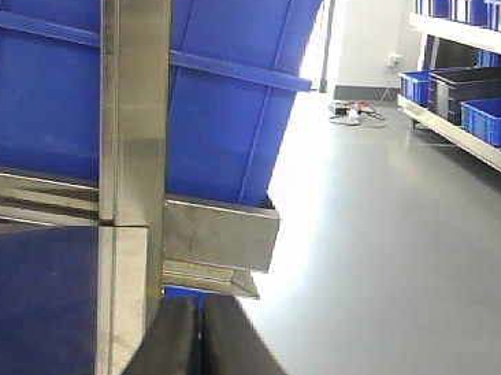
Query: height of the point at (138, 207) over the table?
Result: Around 2.2 cm
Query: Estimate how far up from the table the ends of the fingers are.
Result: Around 19.4 cm
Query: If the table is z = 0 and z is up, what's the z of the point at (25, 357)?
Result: Around 0.0 cm
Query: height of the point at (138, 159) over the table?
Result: Around 7.1 cm
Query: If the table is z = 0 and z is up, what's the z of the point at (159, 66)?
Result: Around 16.1 cm
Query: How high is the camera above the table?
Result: Around 25.9 cm
